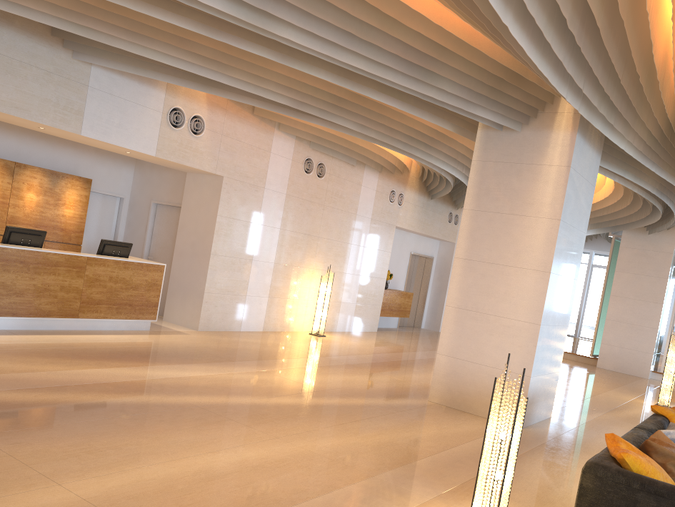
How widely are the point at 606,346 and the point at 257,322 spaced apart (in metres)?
9.30

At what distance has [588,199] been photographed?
26.9 ft

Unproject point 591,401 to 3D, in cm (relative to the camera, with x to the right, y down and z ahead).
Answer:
(420, 244, 1023)

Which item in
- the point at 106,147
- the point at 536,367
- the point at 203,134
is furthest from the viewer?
the point at 203,134

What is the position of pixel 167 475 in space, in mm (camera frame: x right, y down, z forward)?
(-1126, 1472, 4165)

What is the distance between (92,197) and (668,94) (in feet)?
31.0

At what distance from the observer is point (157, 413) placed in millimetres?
5530

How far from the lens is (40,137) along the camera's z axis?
10745 mm

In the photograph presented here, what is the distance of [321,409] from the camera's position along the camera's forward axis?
665 centimetres

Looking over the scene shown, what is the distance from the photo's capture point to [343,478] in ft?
15.3

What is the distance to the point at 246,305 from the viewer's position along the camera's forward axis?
11.5 meters

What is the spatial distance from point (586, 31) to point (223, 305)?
294 inches

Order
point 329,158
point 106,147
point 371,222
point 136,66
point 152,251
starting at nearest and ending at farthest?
point 136,66 < point 106,147 < point 152,251 < point 329,158 < point 371,222

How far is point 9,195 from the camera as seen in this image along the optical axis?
1007 centimetres

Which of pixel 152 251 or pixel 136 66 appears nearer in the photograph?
pixel 136 66

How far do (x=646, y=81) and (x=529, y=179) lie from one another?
65.1 inches

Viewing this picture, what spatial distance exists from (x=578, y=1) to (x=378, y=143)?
5399 mm

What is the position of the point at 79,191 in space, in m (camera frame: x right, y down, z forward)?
(-4.38, -1.05, 11.01)

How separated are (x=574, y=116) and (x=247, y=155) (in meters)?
5.61

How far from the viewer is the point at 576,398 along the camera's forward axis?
10264 mm

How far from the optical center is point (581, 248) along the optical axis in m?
8.28

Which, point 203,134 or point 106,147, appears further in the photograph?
point 203,134

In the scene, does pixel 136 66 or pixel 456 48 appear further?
pixel 136 66
